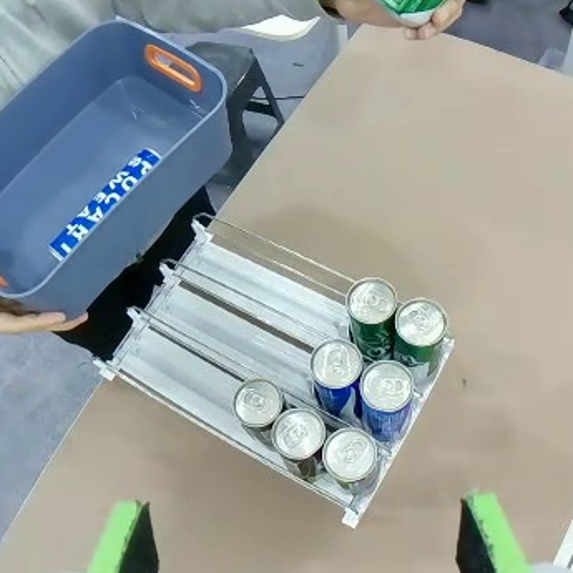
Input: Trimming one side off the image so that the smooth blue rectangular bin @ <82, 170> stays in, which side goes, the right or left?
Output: right
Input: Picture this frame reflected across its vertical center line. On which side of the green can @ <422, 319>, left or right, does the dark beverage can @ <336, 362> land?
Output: right
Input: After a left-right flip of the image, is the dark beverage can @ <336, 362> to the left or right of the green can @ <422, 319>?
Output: right
